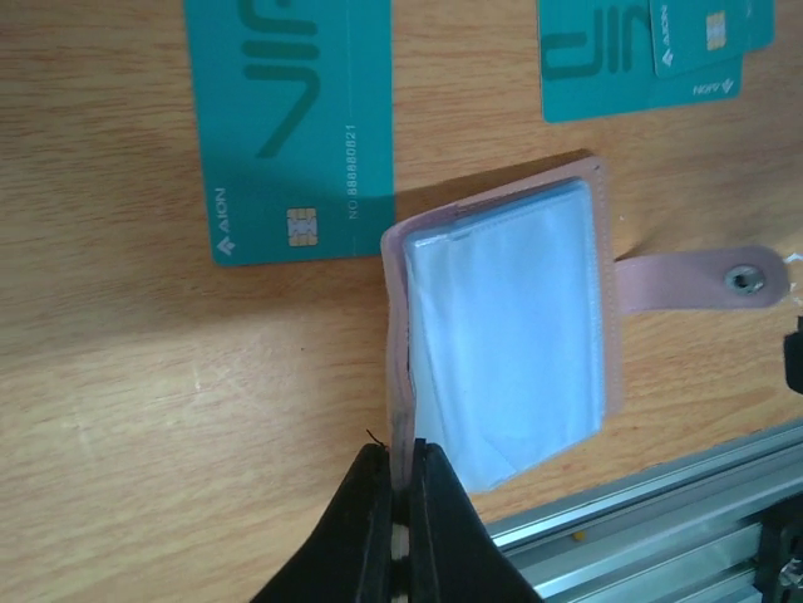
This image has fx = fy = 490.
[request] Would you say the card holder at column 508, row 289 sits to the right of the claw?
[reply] Yes.
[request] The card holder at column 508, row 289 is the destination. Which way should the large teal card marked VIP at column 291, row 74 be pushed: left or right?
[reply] Right.
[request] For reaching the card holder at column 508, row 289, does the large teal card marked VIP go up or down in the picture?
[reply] Down.
